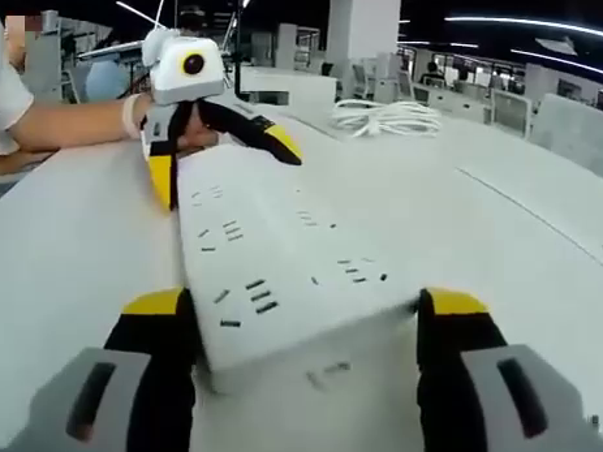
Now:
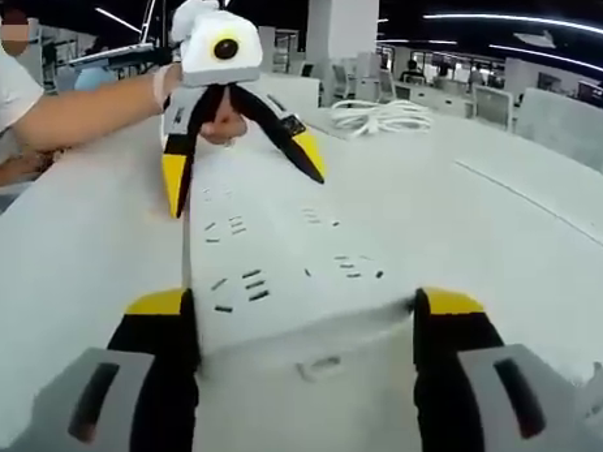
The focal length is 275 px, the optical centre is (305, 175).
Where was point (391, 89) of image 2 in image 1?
[410, 90]
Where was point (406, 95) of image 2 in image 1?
[425, 98]
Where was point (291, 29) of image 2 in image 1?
[312, 27]
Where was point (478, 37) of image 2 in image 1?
[500, 41]
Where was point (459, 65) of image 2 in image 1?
[480, 69]
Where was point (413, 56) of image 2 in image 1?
[434, 59]
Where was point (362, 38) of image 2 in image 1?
[383, 38]
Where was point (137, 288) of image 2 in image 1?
[97, 277]
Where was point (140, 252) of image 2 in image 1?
[108, 243]
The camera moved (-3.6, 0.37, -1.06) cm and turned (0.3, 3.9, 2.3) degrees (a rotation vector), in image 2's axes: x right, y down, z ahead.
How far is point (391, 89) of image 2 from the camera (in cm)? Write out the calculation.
Same point in image 1: (410, 90)
Lens distortion: too large to triangulate
Estimated depth ≈ 321.3 cm
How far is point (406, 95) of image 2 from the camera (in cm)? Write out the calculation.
Same point in image 1: (425, 98)
Lens distortion: too large to triangulate
Estimated depth ≈ 305.7 cm
